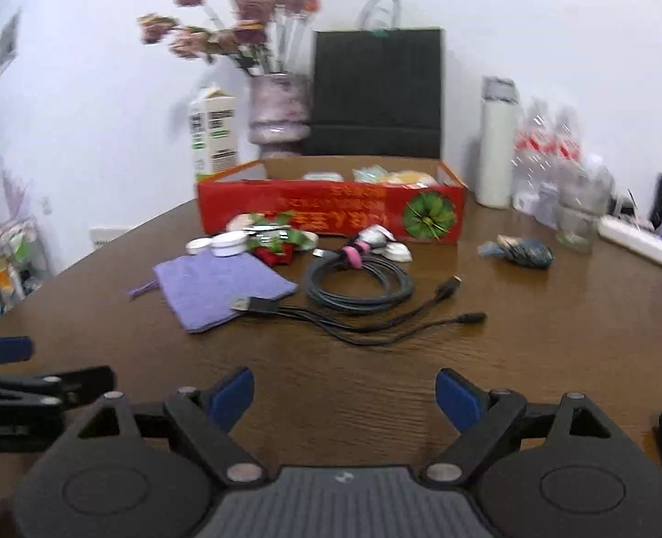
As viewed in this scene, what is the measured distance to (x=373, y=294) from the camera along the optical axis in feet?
0.91

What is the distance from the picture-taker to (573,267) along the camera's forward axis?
12.57 inches

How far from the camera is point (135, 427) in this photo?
0.07 m

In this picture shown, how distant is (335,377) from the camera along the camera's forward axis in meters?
0.19

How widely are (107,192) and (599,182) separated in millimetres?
1310

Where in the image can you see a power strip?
[637, 239]

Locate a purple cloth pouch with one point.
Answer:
(220, 289)

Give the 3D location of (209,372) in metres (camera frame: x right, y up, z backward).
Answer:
(-0.077, -0.064, -0.197)

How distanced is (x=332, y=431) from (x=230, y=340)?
0.10m

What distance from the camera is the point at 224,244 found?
1.077ft

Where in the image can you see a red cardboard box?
(331, 212)

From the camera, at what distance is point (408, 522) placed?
0.04m

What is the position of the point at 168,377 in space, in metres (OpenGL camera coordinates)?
(-0.105, -0.067, -0.191)

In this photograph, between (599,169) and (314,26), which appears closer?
(599,169)

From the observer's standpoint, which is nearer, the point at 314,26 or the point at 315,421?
the point at 315,421

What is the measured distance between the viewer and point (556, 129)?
53.5 cm

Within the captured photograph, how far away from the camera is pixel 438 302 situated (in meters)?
0.26

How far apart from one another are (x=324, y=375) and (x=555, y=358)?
0.16m

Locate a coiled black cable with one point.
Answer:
[358, 282]

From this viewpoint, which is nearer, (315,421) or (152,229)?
(315,421)

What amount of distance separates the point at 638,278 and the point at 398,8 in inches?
25.82
